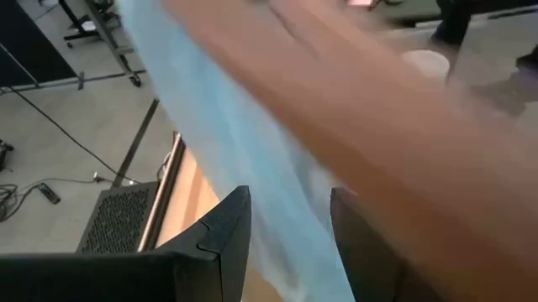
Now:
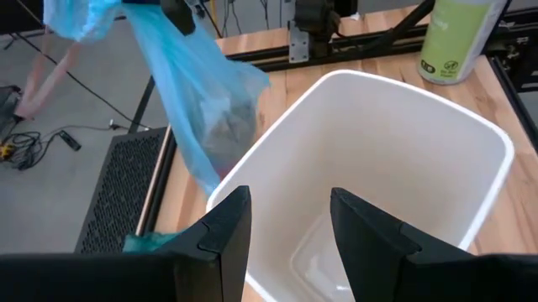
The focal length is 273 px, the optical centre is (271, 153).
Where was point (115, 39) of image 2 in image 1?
[105, 94]
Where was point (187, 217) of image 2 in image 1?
hidden
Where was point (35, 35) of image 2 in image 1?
[28, 89]
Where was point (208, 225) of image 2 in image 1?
on the gripper
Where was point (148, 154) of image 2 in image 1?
[136, 208]
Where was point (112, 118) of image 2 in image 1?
[96, 171]
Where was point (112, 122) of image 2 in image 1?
[96, 174]
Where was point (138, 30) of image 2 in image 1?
moved
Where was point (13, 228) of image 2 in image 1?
out of view
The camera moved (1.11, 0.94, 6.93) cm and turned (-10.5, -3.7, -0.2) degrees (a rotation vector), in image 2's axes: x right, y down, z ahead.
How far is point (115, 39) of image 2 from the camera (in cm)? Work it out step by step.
Match in image 1: (105, 94)
Lens distortion: small
With the camera's turn undone = (105, 94) rotated by (10.5, 3.7, 0.2) degrees = (120, 42)
Shift in x = 120 - 115 = 5 px, too small to triangulate
Depth by eye ≈ 261.8 cm
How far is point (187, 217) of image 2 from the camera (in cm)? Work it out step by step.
Match in image 1: hidden, so can't triangulate
Depth by eye ≈ 56.4 cm
